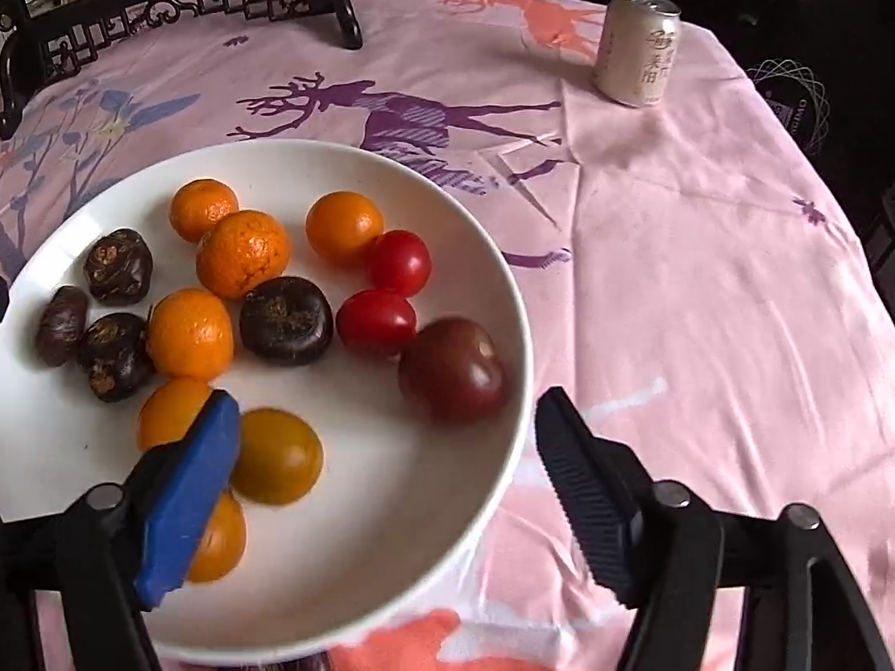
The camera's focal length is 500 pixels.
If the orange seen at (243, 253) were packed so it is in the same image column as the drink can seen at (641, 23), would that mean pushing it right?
yes

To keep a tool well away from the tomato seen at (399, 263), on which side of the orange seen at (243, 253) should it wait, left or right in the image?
left

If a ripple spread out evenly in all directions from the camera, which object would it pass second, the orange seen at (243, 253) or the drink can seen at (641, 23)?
the drink can

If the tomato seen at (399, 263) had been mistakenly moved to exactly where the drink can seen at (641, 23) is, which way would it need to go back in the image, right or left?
left

